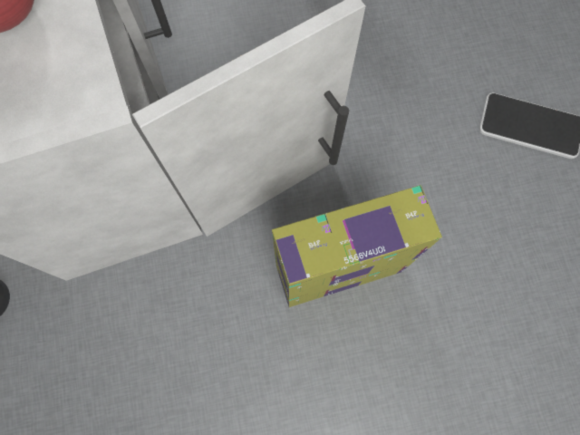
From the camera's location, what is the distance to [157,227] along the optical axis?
64.1 cm

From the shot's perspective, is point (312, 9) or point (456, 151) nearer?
point (456, 151)

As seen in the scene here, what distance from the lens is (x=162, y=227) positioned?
2.117ft

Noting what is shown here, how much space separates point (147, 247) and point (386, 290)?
33.0 centimetres

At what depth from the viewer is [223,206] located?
658 mm

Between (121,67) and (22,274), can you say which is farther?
(22,274)

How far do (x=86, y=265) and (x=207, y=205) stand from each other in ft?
0.641

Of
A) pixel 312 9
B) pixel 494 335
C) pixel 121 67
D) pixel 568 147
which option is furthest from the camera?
pixel 312 9

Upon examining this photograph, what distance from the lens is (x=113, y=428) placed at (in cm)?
66.0

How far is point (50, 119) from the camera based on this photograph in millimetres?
402

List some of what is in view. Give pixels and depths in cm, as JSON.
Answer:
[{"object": "box", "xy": [353, 245], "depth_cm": 52.4}]

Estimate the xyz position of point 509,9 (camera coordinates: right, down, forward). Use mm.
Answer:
(354, -336, 838)

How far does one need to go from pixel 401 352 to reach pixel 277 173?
0.287 metres

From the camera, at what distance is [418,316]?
2.297 feet

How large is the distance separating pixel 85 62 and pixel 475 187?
0.553 metres

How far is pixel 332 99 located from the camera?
53.3 centimetres

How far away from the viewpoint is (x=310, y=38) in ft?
1.405

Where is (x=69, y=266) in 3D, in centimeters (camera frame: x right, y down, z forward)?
(-28.2, 6.3, 66.4)
